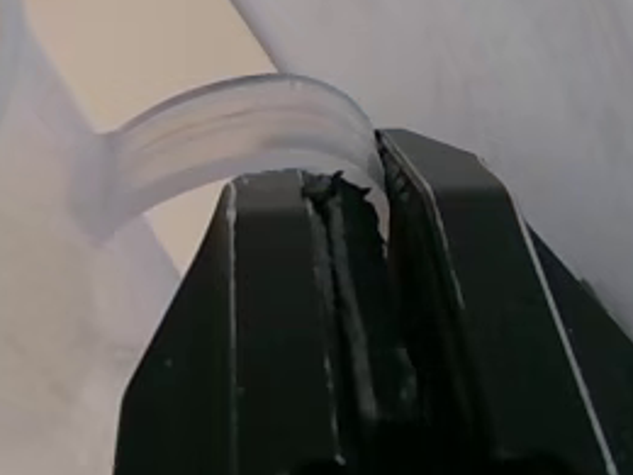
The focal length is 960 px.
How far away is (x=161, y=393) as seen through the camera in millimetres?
63

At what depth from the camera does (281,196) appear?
76 millimetres

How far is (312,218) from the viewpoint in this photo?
74 millimetres

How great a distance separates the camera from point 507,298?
66 mm

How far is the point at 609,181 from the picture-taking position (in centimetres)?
79.3

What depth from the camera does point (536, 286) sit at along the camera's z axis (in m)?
0.07

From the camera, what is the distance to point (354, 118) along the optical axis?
0.300 ft
